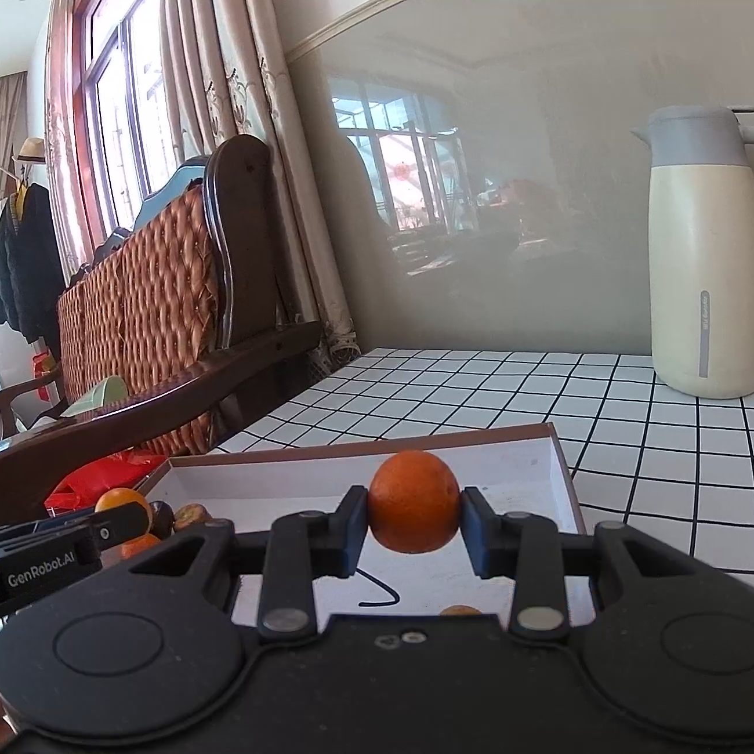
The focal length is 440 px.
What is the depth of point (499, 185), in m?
0.498
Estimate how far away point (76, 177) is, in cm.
126.8
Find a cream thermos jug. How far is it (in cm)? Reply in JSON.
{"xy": [710, 256], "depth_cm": 28.8}
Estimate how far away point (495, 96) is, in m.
0.441
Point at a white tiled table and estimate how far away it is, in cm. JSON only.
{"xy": [716, 464], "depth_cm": 25.8}
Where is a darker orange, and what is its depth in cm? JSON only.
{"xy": [414, 502], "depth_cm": 12.2}
